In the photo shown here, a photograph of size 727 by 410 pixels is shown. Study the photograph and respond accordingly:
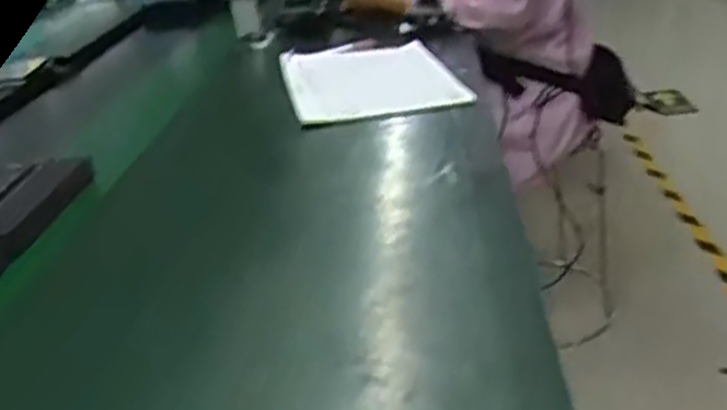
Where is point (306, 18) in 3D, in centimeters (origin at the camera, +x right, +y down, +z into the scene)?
(-10.2, -33.1, 138.0)

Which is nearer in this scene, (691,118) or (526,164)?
(526,164)

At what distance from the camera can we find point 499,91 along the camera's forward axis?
1.238 metres

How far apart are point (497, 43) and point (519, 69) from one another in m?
0.086

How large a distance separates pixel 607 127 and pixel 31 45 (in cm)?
148.9

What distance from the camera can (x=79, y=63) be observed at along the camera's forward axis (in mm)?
1324

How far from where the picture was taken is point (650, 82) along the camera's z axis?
8.454ft

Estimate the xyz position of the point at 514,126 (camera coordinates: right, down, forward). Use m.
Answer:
(0.263, -0.137, 1.355)

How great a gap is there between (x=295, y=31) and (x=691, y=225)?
1.198 metres

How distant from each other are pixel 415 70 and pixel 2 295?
23.78 inches

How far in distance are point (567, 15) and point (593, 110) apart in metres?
0.353

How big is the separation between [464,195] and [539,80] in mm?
710

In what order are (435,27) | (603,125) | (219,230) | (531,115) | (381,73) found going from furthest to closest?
(603,125), (531,115), (435,27), (381,73), (219,230)

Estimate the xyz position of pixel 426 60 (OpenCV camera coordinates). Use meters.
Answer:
(0.084, -0.191, 1.031)

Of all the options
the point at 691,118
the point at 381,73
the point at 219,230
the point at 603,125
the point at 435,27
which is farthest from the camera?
the point at 691,118

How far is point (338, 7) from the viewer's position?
1316 millimetres

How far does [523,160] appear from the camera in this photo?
1.375 metres

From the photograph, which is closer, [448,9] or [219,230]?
[219,230]

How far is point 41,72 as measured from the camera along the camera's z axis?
4.325ft

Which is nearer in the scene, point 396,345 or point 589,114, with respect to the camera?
point 396,345

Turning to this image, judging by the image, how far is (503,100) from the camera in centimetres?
125.5

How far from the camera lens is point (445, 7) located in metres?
1.132

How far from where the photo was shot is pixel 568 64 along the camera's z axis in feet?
4.200
